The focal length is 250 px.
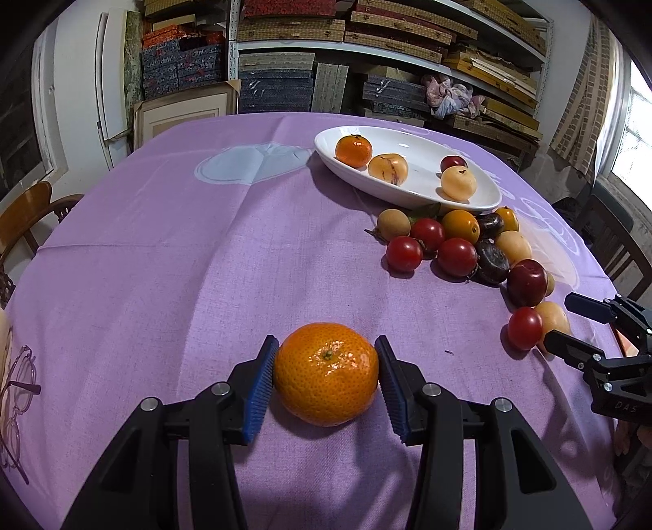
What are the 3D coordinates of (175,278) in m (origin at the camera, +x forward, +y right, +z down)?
(0.161, -0.112, 0.000)

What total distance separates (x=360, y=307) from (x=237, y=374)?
0.315 ft

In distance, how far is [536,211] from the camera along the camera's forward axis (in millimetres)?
341

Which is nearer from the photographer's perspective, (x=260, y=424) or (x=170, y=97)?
(x=260, y=424)

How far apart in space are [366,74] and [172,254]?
4.547 feet

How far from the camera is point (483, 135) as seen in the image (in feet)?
3.490

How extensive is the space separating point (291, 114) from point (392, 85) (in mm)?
884

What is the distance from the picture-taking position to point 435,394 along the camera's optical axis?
0.069 meters

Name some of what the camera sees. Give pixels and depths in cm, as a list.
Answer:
- white oval plate (412, 196): 20.4 cm
- orange mandarin (326, 373): 8.9 cm

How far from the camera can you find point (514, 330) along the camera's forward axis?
0.139 m

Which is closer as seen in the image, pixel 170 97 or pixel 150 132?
pixel 170 97

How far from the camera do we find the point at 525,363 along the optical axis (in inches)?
5.34

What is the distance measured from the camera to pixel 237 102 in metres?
0.958

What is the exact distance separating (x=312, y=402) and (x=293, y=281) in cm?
9.6

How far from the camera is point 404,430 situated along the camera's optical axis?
0.062m

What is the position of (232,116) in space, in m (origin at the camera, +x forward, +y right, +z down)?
(0.535, -0.255, -0.431)

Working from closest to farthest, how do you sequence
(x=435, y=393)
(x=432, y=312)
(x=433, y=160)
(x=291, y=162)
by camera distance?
(x=435, y=393) → (x=432, y=312) → (x=291, y=162) → (x=433, y=160)

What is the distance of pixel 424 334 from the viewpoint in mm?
150
